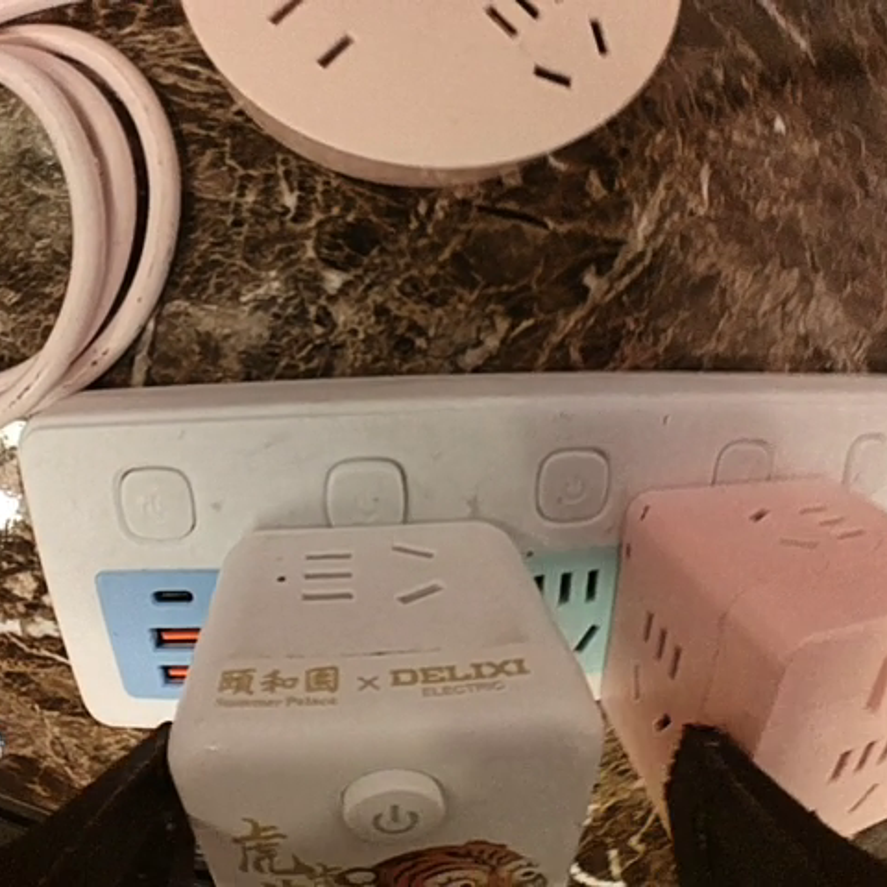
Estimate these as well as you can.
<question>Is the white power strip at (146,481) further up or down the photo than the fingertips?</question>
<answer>up</answer>
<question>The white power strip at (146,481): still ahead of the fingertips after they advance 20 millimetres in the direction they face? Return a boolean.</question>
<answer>true</answer>
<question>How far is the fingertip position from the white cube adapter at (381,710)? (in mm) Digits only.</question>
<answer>33</answer>
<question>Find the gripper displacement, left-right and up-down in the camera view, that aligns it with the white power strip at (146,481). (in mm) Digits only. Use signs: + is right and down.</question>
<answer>-56, -32</answer>
